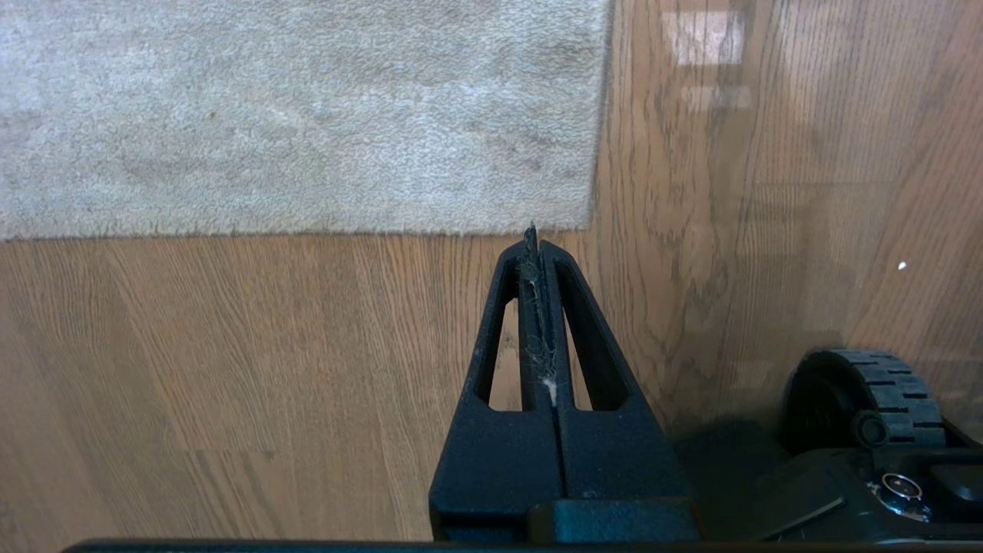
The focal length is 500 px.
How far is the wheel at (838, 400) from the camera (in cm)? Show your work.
Physical span ≈ 13.4 cm
Opposite edges: (785, 403), (929, 396)
Apparent span = √((929 - 785)² + (403 - 396)²) = 144 px
Depth = focal length × physical span / apparent span = 500 × 13.4 / 144 = 46.5 cm
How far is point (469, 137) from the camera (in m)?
0.432
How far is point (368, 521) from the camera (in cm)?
66.2
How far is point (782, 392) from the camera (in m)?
0.556
